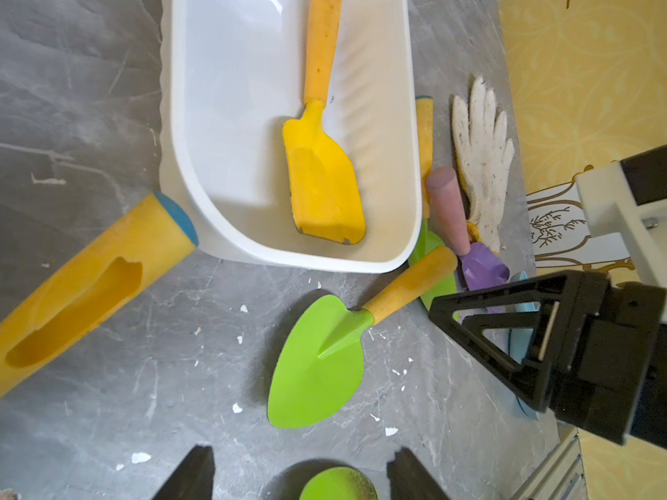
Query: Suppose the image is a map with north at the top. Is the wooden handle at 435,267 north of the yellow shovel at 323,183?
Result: no
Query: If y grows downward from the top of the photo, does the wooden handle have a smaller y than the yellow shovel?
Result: no
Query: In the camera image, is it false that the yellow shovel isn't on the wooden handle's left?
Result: yes
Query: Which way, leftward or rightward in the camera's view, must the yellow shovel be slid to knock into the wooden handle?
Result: rightward
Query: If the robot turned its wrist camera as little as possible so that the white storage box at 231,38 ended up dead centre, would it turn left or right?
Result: left
